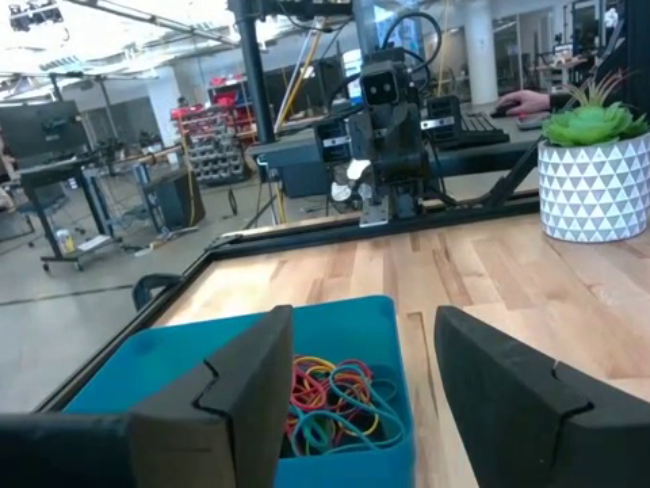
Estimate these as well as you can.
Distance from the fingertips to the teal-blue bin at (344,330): 30 centimeters.
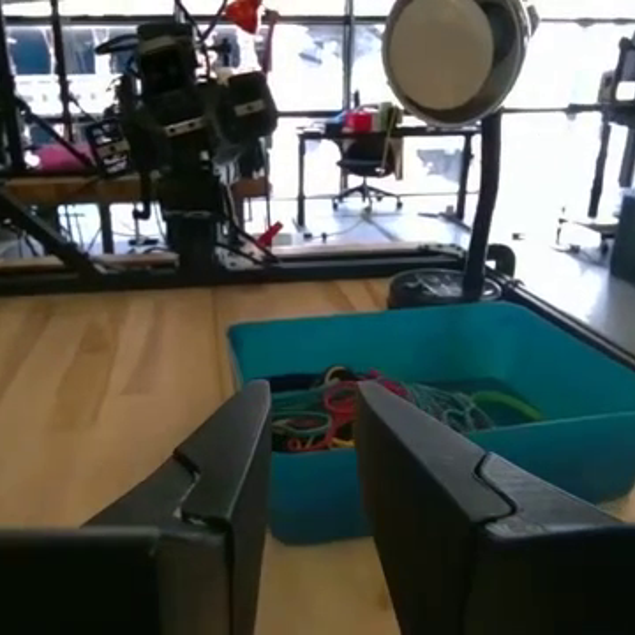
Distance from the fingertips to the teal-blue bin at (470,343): 43 centimeters.
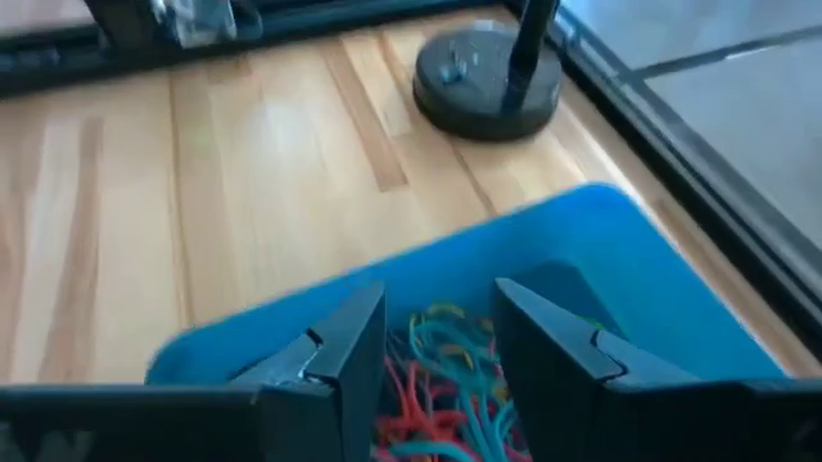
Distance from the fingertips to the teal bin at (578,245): 19 centimeters.
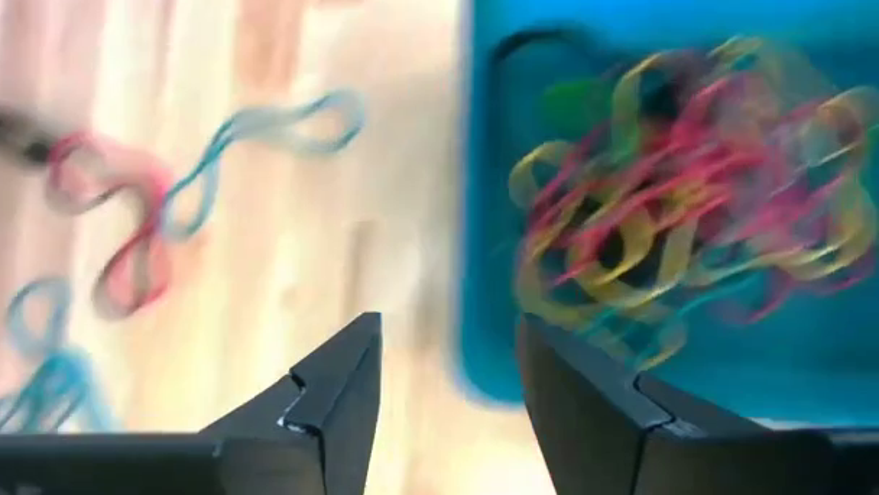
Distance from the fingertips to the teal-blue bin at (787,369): 21 centimeters.
